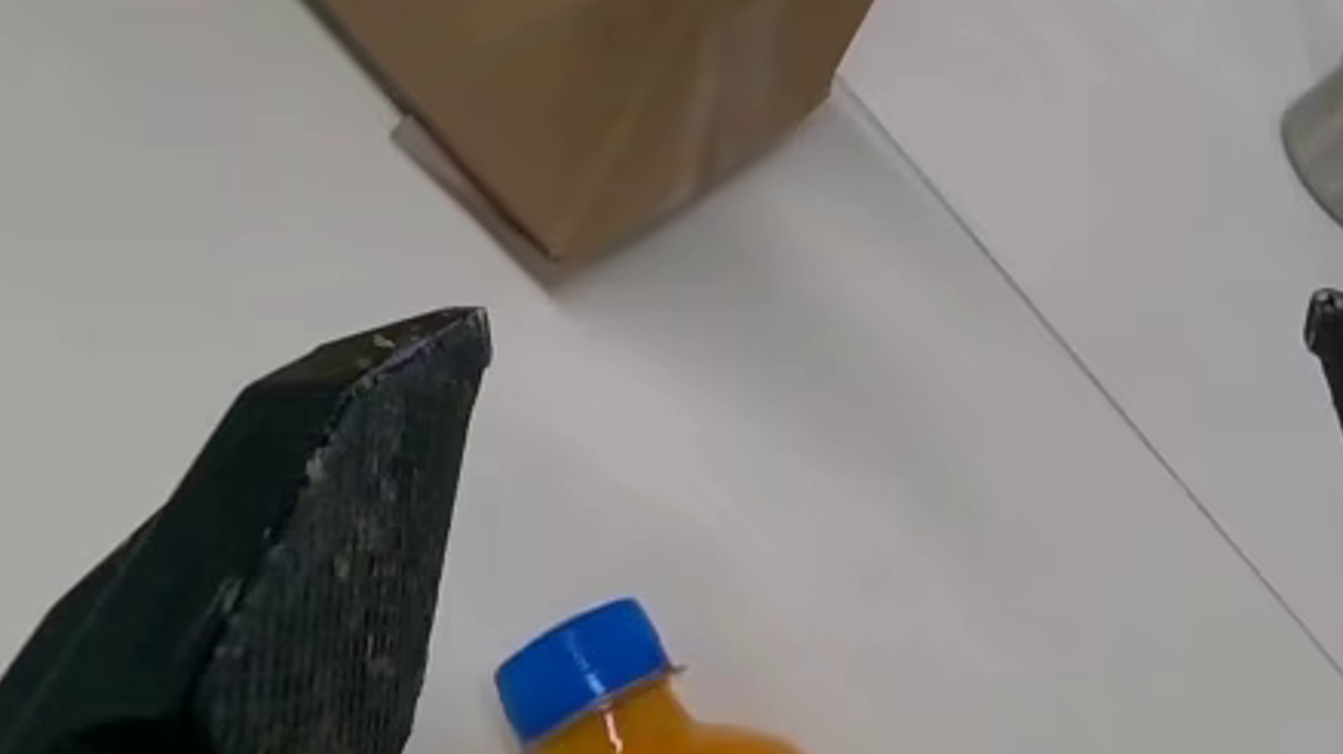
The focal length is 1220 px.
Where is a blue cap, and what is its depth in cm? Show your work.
Position in the image: (574, 669)
Edge pixels: (504, 708), (655, 626)
Size in pixels = sqrt((655 - 504)**2 + (708 - 626)**2) = 172 px
True size ~ 2.7 cm
Depth = focal length * true size / size in pixels = 1220 * 2.7 / 172 = 19.2 cm
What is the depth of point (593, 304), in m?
0.29
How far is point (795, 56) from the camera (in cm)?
29.3
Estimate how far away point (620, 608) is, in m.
0.20
